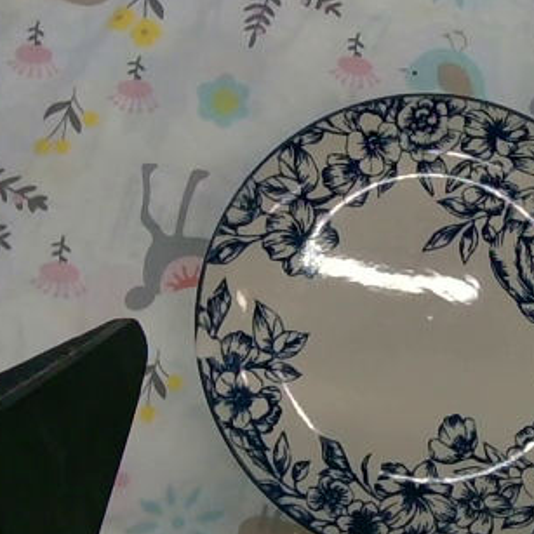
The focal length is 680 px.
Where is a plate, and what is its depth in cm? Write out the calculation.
Location: (395, 263)
Endpoints: (311, 528), (530, 120)
Size in the image = √((530 - 311)² + (528 - 120)²) = 463 px
Actual size ≈ 21.3 cm
Distance = focal length × actual size / size in the image = 680 × 21.3 / 463 = 31.3 cm
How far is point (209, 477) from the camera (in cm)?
31.6
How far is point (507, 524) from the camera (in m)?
0.305
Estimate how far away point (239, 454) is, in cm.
29.7
